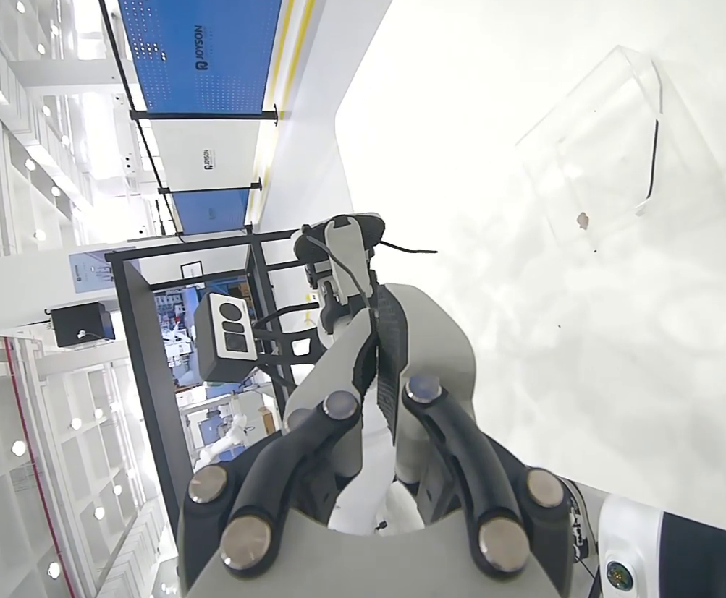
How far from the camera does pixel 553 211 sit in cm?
29.3

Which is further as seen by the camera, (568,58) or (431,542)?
(568,58)

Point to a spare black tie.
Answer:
[653, 157]

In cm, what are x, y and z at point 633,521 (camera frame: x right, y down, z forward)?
(38.4, 32.2, 45.7)

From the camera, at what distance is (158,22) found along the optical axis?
5.746ft

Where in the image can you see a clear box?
(607,124)

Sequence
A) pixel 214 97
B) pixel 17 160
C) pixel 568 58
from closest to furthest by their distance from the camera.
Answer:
1. pixel 568 58
2. pixel 214 97
3. pixel 17 160

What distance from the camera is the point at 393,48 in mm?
453

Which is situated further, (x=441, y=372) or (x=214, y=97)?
(x=214, y=97)

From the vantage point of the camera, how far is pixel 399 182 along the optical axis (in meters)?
0.525

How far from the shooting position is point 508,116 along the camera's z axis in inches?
12.28

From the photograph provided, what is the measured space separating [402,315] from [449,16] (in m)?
0.403

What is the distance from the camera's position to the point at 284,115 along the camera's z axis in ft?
9.516

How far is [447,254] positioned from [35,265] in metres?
3.822

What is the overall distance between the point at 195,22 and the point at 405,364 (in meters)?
2.479

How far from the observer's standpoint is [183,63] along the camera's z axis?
2.067 meters

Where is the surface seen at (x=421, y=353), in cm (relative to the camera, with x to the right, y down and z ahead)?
(1.5, 1.5, 9.1)

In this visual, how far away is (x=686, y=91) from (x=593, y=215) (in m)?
0.101

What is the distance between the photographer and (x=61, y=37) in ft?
13.643
